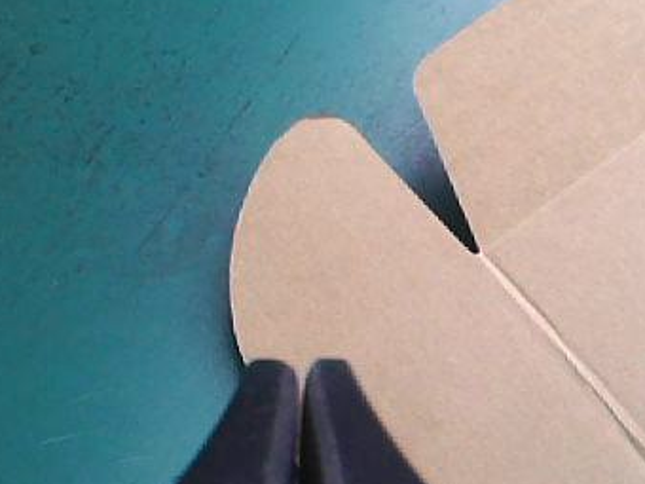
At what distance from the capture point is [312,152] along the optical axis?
41.7 cm

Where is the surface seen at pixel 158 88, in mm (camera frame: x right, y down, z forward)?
(-82, -77, 460)

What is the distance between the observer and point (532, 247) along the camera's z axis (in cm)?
37.1

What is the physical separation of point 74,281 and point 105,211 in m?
0.038

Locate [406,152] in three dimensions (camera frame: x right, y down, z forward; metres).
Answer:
(0.040, -0.042, 0.441)

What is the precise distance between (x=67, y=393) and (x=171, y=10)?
0.227 m

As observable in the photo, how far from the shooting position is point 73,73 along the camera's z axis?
1.523ft

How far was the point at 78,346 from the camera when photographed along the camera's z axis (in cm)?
37.3

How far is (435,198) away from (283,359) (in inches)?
4.32

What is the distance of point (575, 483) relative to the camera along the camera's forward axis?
12.96 inches

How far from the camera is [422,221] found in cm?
38.4

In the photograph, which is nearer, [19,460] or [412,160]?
[19,460]

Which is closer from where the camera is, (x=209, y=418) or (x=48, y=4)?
(x=209, y=418)

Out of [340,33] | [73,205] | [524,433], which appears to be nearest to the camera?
[524,433]

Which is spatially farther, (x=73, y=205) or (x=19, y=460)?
(x=73, y=205)

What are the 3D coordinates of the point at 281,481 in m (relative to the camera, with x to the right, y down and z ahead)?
(-0.004, 0.023, 0.092)

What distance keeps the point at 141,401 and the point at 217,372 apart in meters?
0.031

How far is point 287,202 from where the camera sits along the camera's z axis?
407mm

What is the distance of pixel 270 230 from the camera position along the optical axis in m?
0.402

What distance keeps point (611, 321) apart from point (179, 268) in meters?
0.173

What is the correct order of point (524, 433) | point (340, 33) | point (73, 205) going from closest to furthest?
point (524, 433), point (73, 205), point (340, 33)

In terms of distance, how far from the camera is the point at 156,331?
1.242 feet
